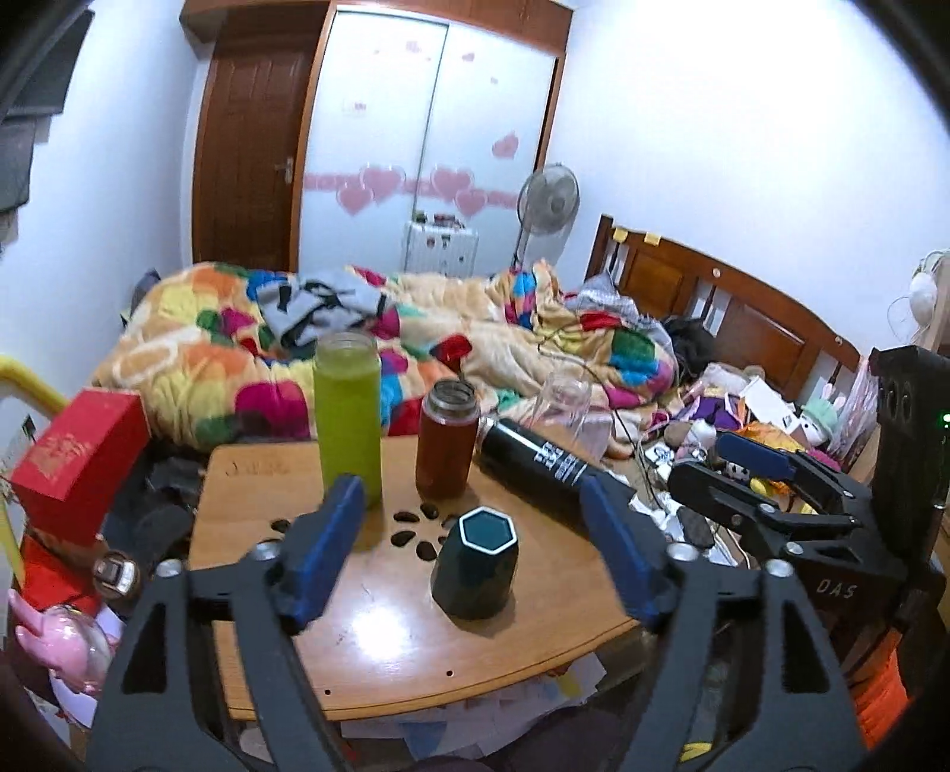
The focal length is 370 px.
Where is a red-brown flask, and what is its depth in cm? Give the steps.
Pixel: (447, 440)
Opposite edges: (419, 439), (475, 444)
Size in pixels = sqrt((475 - 419)^2 + (444 - 439)^2) = 56 px
Real size: about 5.8 cm
Distance from the camera = focal length * real size / size in pixels = 370 * 5.8 / 56 = 38.3 cm
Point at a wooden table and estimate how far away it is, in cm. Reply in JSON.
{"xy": [368, 648], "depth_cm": 23.1}
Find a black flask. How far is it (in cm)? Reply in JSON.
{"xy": [540, 467], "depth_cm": 40.0}
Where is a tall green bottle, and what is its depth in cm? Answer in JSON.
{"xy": [347, 425], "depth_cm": 30.6}
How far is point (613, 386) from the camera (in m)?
0.916
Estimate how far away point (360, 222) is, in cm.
199.7
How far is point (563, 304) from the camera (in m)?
1.060
